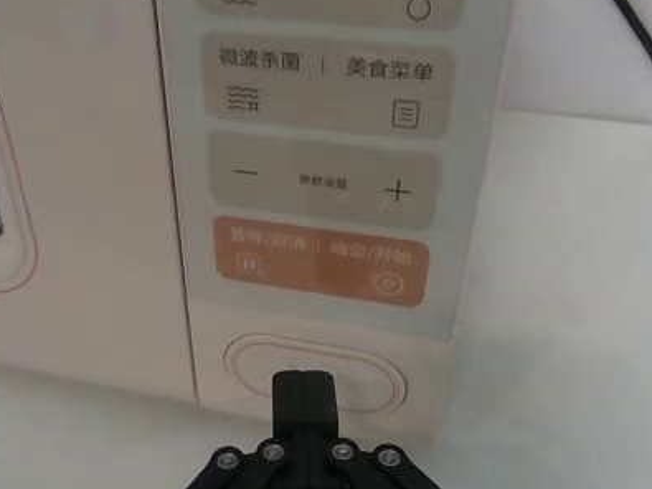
| length (the orange key) (m) | 0.058 |
| the orange key located at (x=319, y=258) → the button located at (x=363, y=384) length (m) | 0.049 |
| depth to the orange key (m) | 0.176 |
